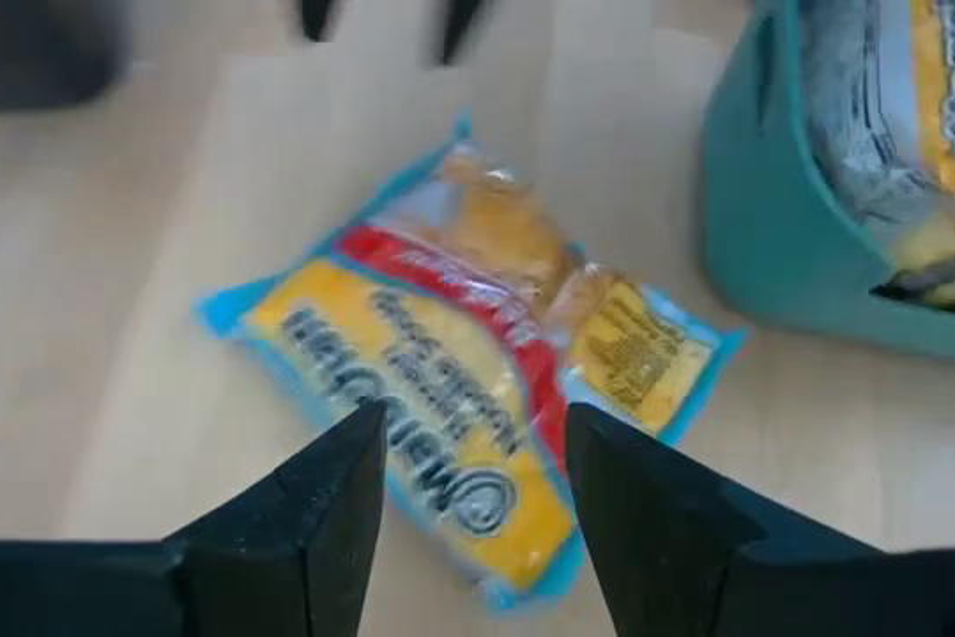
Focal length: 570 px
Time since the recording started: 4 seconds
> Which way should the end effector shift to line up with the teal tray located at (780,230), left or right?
right
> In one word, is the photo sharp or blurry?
Blurry
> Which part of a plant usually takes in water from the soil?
The roots
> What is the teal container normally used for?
It is normally used for storing or carrying things.
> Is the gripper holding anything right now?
No, the gripper's jaws are open and not holding anything.
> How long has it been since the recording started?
4 seconds
